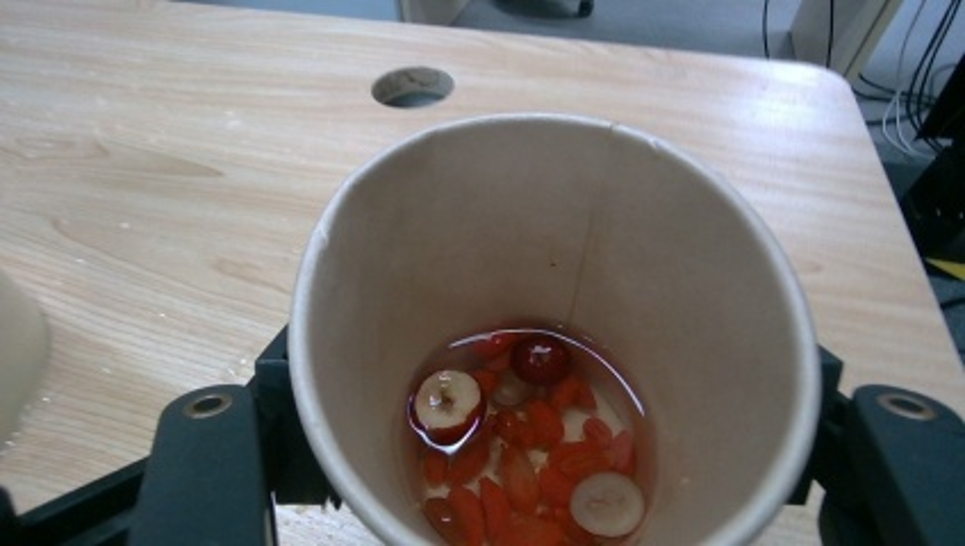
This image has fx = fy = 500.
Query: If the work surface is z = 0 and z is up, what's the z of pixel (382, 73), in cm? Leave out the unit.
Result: 0.0
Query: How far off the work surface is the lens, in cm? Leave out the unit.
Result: 15.2
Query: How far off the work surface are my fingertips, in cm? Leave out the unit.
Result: 6.2
